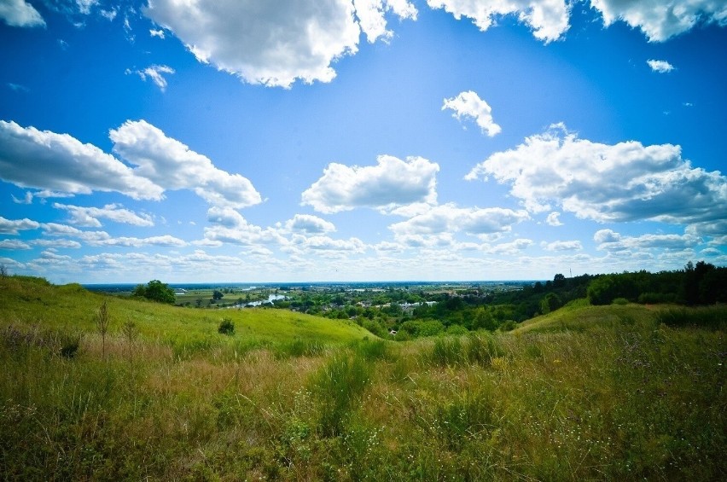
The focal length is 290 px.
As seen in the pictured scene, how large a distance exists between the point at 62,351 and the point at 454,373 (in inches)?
343

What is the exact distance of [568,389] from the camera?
4.55 m

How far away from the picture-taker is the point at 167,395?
4625 mm

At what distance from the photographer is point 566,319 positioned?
186ft

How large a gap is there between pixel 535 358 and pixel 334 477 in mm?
5388

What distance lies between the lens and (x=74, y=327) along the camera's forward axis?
11.6m

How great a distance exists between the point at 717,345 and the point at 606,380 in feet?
11.7

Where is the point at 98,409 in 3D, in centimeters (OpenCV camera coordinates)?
(-352, 224, 385)

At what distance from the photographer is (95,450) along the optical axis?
3312 millimetres

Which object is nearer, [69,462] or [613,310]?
[69,462]

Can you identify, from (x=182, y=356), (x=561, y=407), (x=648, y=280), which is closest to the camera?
(x=561, y=407)

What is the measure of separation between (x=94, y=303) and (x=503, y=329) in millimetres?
77520

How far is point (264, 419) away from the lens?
425cm

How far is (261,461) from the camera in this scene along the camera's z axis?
3.42 metres

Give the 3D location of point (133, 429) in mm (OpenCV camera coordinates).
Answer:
(-2845, 2333, 3582)

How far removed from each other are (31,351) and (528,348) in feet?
36.8

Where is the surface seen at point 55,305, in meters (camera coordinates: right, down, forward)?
(-29.53, 6.21, 27.72)

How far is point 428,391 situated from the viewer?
16.3 feet

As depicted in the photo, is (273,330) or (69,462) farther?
(273,330)

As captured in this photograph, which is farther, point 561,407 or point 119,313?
point 119,313

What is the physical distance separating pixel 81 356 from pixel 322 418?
605 centimetres

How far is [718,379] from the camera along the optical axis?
14.4ft

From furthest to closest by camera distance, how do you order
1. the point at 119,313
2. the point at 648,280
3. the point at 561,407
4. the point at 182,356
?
the point at 648,280 → the point at 119,313 → the point at 182,356 → the point at 561,407
